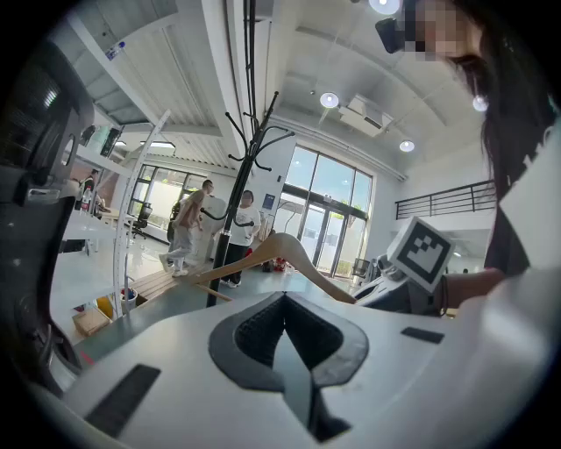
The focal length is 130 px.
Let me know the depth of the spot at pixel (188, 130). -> The estimated depth of the spot at pixel (188, 130) from the camera is 2.05 metres.
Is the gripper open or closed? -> Partly open, with tips nearly together
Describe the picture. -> A fisheye view past a gripper with black jaws shows a wooden hanger, a black coat rack and several people in a bright, high-ceilinged room with large windows.
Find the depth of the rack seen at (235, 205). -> From where the picture was taken, the rack seen at (235, 205) is about 0.60 metres away.
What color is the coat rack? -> The coat rack is black.
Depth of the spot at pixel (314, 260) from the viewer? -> The spot at pixel (314, 260) appears at a camera distance of 4.47 metres.
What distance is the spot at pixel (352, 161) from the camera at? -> The z-distance from the camera to the spot at pixel (352, 161) is 4.57 metres.
